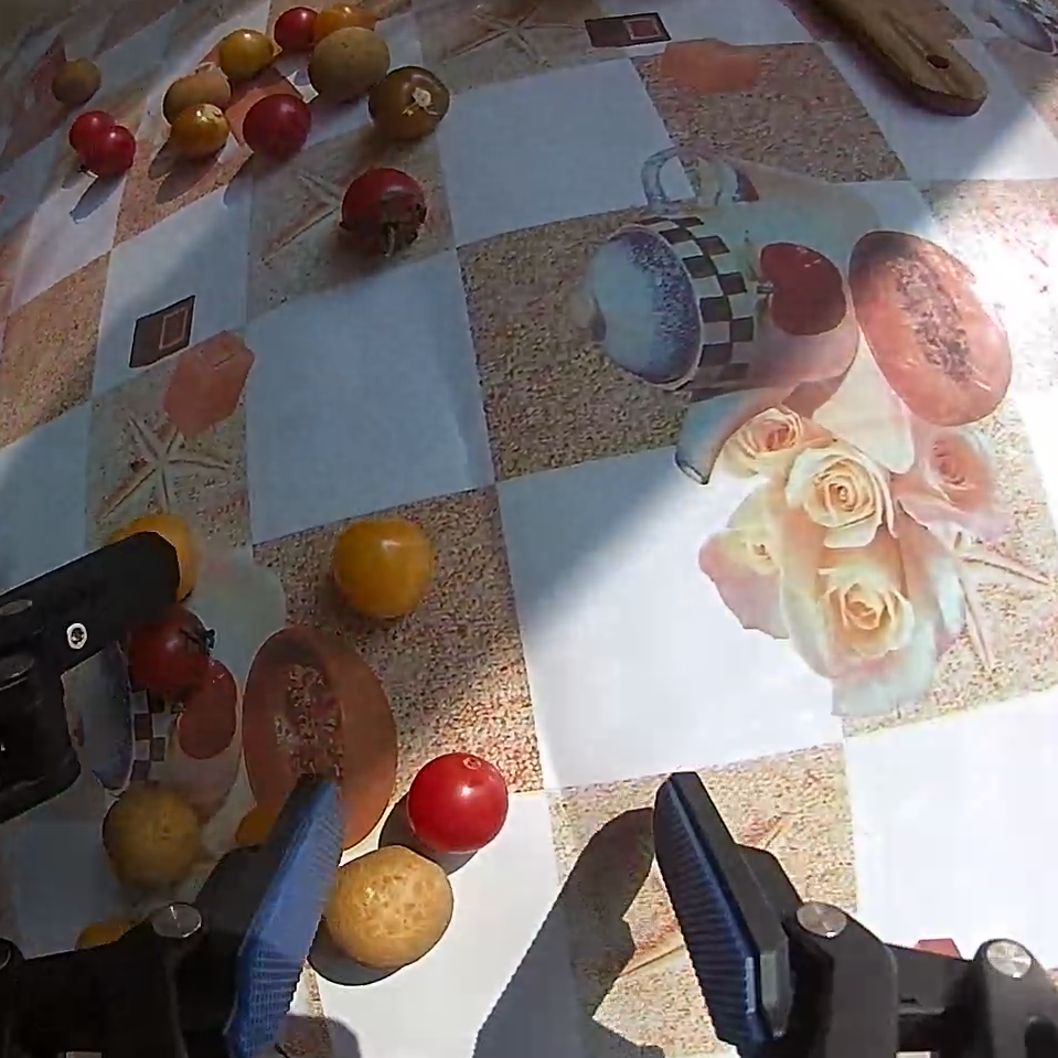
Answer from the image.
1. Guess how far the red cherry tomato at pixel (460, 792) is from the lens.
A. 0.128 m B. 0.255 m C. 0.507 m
A. 0.128 m
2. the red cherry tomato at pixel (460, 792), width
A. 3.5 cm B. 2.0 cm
B. 2.0 cm
